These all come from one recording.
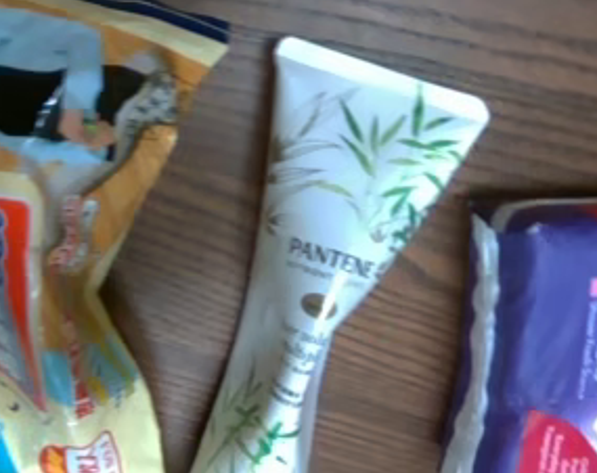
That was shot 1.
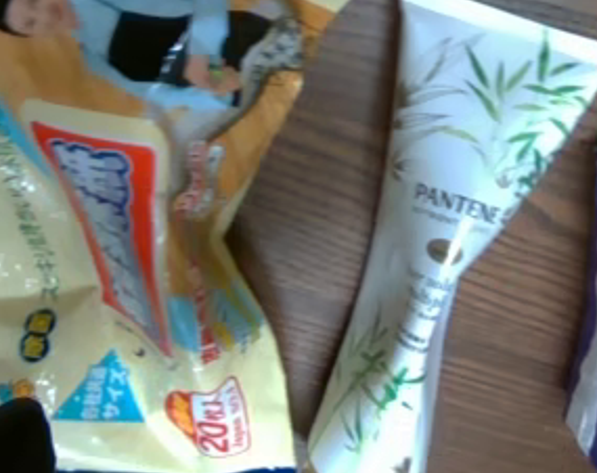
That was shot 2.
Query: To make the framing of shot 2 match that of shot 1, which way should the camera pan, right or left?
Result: right
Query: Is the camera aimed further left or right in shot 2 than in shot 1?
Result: left
